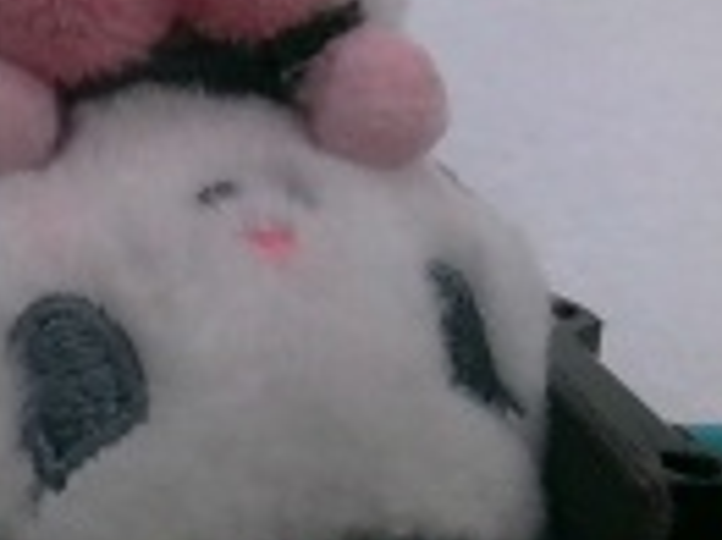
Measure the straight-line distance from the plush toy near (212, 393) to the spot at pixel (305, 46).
Approximately 23mm.
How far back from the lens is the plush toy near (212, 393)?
Approximately 61mm.
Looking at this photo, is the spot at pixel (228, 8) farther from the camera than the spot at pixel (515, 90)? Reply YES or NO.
NO.
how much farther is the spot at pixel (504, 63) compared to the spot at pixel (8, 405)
Approximately 101mm.
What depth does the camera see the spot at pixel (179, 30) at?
Approximately 70mm.
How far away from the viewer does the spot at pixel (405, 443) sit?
Approximately 64mm.
